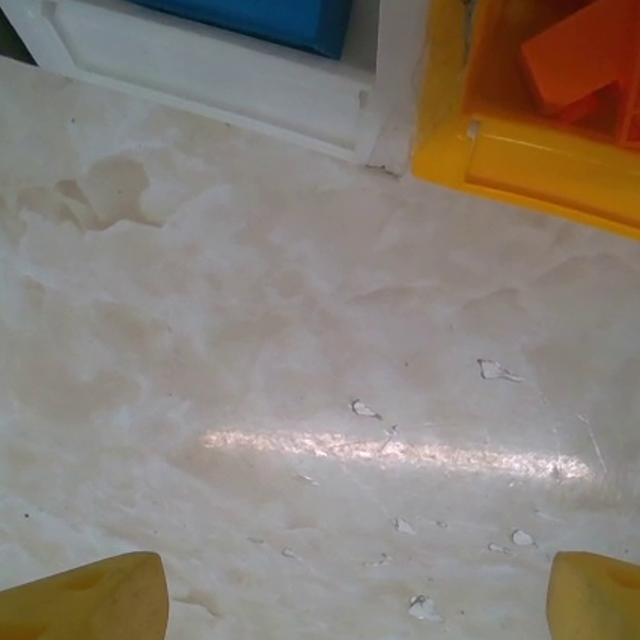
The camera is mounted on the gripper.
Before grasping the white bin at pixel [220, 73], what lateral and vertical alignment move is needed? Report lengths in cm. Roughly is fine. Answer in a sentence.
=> Relative to where the gripper currently aims, the white bin at pixel [220, 73] lies 4cm to the left and 7cm up.
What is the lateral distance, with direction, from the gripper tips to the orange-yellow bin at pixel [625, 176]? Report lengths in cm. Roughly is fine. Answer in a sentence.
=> The off-center distance of the orange-yellow bin at pixel [625, 176] from the gripper centerline is 7cm to the right.
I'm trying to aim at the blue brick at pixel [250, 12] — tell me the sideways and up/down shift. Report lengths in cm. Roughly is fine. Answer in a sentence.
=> The alignment correction needed for the blue brick at pixel [250, 12] in the gripper's own frame is 3cm to the left and 9cm up.
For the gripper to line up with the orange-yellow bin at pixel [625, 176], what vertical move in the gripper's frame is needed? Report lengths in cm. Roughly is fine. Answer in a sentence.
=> For the arm to point straight at the orange-yellow bin at pixel [625, 176], its up/down shift in the gripper's own frame is 5cm up.
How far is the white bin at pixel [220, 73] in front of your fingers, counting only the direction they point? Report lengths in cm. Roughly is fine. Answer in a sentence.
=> Along the tool axis, the white bin at pixel [220, 73] sits beyond the tool tip by 11cm.
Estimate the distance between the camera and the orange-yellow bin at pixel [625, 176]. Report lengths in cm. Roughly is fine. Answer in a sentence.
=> From the lens, the orange-yellow bin at pixel [625, 176] is about 15cm away.
